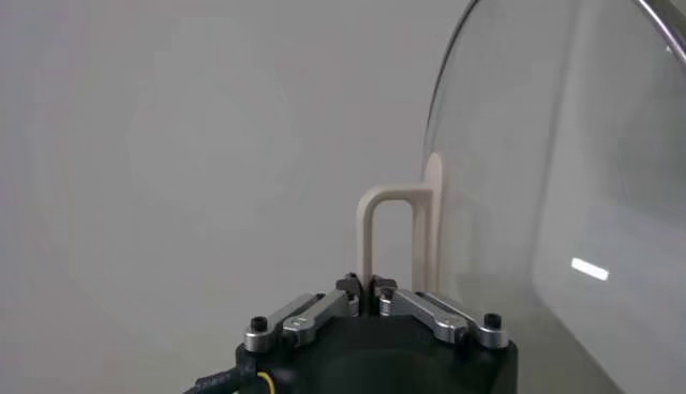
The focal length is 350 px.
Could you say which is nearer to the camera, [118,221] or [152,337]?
[118,221]

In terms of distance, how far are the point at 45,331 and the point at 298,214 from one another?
59.2 centimetres

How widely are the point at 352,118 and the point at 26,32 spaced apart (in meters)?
0.531

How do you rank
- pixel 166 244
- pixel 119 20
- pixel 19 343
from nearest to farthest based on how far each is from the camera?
pixel 119 20 → pixel 166 244 → pixel 19 343

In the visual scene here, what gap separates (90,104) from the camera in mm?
572

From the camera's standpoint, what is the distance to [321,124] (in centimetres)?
54.6

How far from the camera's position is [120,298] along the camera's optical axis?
2.160 ft

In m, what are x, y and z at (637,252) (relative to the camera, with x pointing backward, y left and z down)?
(-0.335, -0.280, 0.050)

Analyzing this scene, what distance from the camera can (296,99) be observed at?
541 millimetres

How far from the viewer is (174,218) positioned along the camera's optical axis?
23.85 inches

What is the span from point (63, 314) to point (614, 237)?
91.8 centimetres

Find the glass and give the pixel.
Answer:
(558, 202)

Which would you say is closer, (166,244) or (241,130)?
(241,130)

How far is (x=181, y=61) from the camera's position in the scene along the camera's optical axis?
1.761 feet

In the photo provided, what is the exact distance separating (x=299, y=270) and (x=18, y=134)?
1.769 feet

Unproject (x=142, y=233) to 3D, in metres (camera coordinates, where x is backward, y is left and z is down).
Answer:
(-0.621, 0.363, 0.059)

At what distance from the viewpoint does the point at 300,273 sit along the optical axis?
605 millimetres

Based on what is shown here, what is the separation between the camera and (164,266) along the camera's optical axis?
63.0 centimetres
